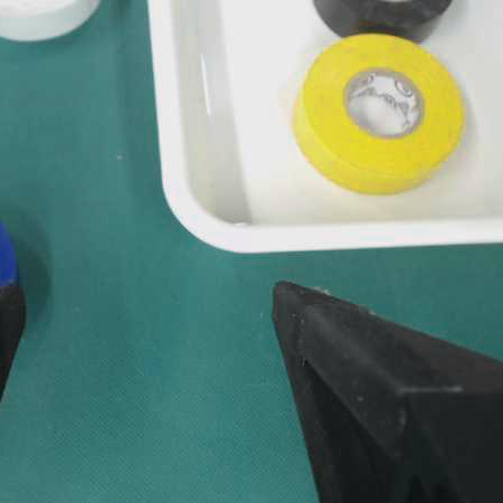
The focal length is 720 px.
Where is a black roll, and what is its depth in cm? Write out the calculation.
Position in the image: (411, 19)
Edge pixels: (324, 21), (437, 21)
Span in the image = 437 − 324 = 113 px
True span ≈ 5.3 cm
Depth = focal length × true span / span in the image = 720 × 5.3 / 113 = 33.8 cm
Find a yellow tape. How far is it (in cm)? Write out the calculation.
Position in the image: (367, 162)
Edge pixels: (320, 170), (433, 57)
Span in the image = √((433 − 320)² + (170 − 57)²) = 160 px
True span ≈ 7.7 cm
Depth = focal length × true span / span in the image = 720 × 7.7 / 160 = 34.6 cm
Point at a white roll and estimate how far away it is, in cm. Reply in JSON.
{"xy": [11, 19], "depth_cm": 33.9}
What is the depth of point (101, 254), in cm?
31.3
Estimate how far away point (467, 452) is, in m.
0.078
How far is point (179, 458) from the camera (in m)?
0.284
